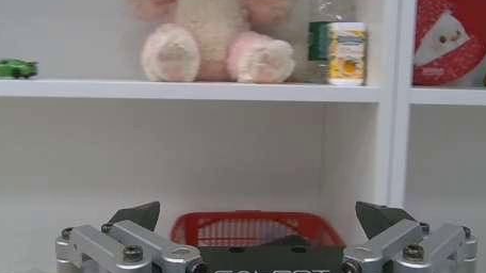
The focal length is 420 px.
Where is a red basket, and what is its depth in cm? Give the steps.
Position in the image: (233, 227)
Endpoints: (173, 228), (333, 228)
Size in pixels = 333 - 173 = 160 px
Actual size ~ 25.4 cm
Distance = focal length * actual size / size in pixels = 420 * 25.4 / 160 = 66.7 cm
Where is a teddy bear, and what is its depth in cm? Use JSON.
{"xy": [210, 1], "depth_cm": 58.4}
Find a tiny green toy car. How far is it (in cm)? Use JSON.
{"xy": [9, 67], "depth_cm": 51.8}
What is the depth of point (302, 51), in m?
0.681
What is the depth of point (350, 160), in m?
0.593
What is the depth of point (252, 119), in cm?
72.8
